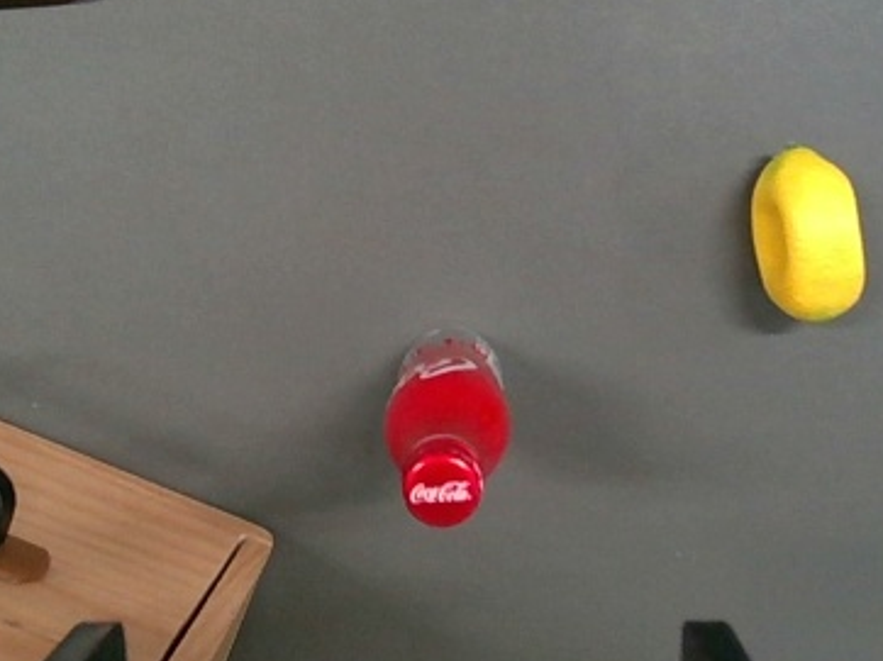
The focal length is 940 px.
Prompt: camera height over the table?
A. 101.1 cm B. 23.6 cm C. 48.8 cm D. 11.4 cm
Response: C

